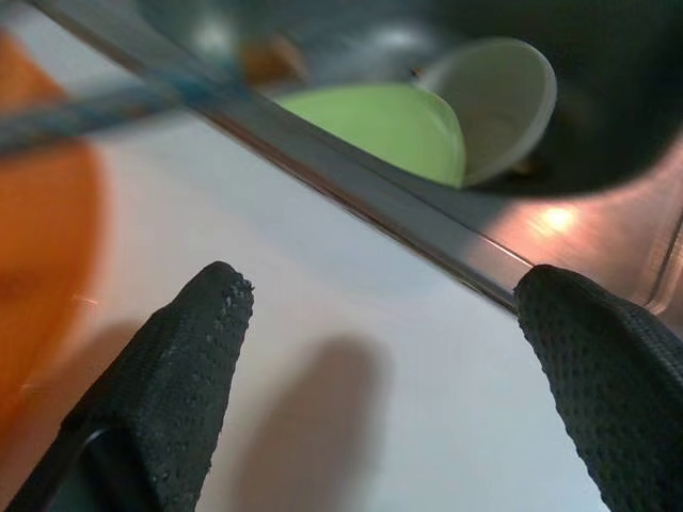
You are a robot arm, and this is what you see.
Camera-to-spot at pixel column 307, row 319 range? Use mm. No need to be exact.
The camera is separated from the spot at pixel column 307, row 319 by 149 millimeters.

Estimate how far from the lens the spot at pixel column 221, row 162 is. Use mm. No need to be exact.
Relative to the camera, the spot at pixel column 221, row 162 sits at a depth of 191 millimeters.

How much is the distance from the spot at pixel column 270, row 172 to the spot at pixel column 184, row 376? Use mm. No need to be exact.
Straight-line distance, the spot at pixel column 270, row 172 to the spot at pixel column 184, row 376: 135 millimeters.

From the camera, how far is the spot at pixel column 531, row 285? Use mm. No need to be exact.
Along the camera's viewing axis, the spot at pixel column 531, row 285 is 97 millimeters out.

